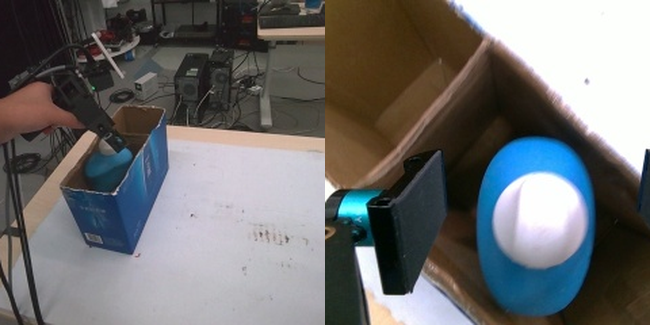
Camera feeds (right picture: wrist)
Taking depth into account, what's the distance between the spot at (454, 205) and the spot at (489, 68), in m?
0.168 metres
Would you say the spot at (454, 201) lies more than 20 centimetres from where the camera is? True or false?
true
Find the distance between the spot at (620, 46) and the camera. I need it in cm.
29.8 centimetres
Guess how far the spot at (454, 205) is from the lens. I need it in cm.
29.8 centimetres
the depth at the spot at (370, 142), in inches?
9.5 inches
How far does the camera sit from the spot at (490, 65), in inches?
6.3 inches
